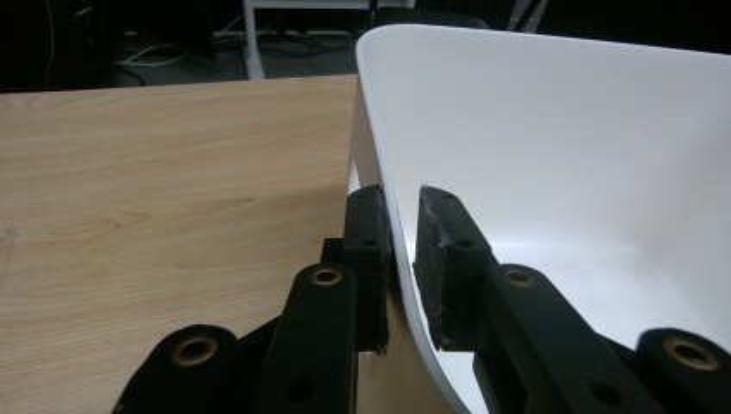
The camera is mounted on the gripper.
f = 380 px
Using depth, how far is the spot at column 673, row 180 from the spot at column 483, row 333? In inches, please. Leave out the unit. 10.2
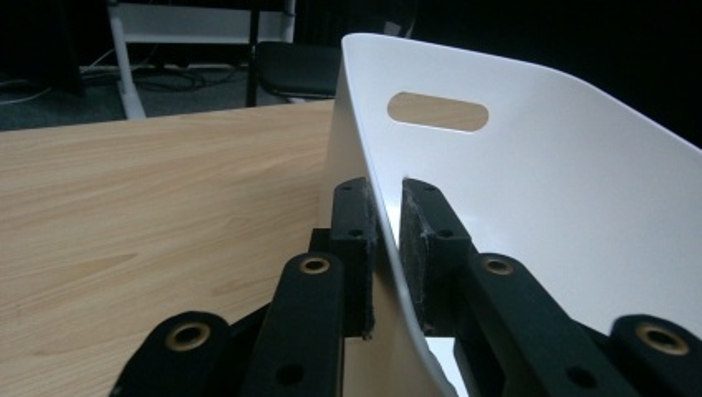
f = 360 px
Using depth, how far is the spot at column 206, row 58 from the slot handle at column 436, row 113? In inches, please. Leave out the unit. 72.6
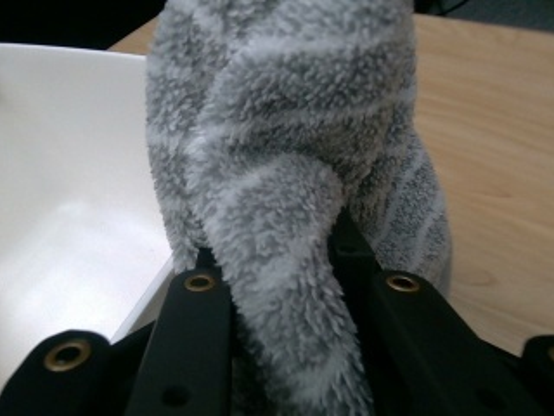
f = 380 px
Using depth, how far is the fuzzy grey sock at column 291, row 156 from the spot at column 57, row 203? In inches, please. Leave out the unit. 11.7
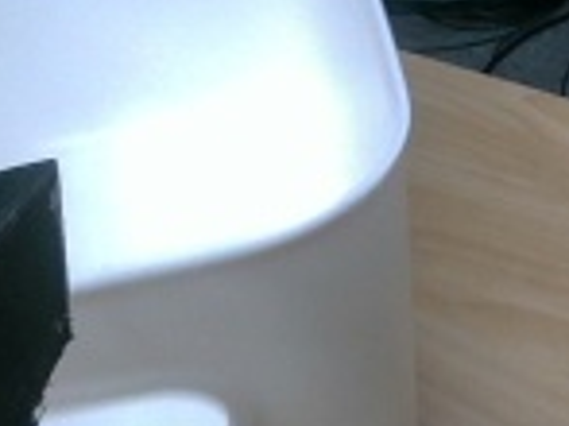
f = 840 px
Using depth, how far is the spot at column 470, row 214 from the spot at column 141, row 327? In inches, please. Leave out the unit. 8.7
